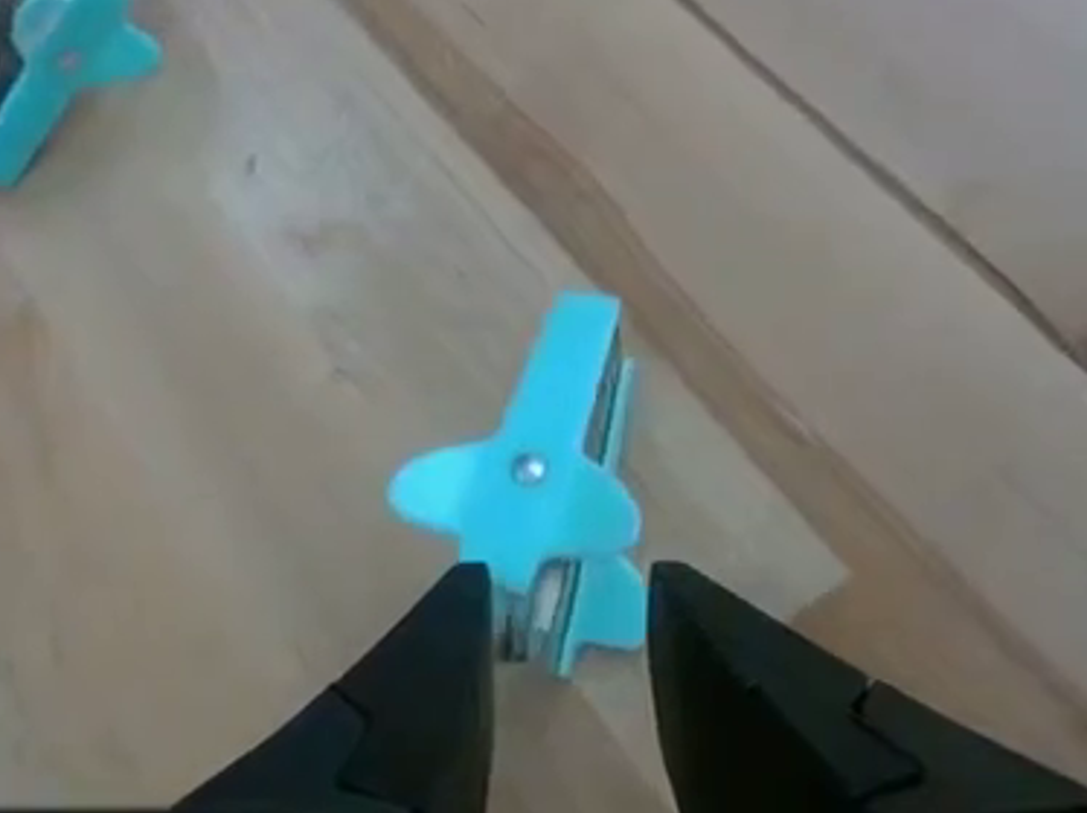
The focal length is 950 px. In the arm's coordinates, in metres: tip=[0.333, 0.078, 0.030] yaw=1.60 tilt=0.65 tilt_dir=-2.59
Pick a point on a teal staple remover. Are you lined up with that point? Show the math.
Teal staple remover: at (544, 506)
Where the gripper would land if it went straight down: (661, 625)
Gap right in the picture: about -0.013 m
Gap up in the picture: about 0.017 m
Picture right, in the arm's axes = (cos(yaw), sin(yaw)) = (cos(1.60), sin(1.60)) = (-0.029, 1.000)
Picture up, in the arm's axes = (-sin(yaw), cos(yaw)) = (-1.000, -0.029)
Move = gap right * picture right + gap up * picture up = -0.013 * (-0.029, 1.000) + 0.017 * (-1.000, -0.029) = (-0.017, -0.013) m
New position = tip + move = (0.333, 0.078) + (-0.017, -0.013) = (0.316, 0.065) m
Length of the move = sqrt((-0.017)^2 + (-0.013)^2) = 0.021 m
Lined up (within 0.02 m)? 0.021 >= 0.02, so no
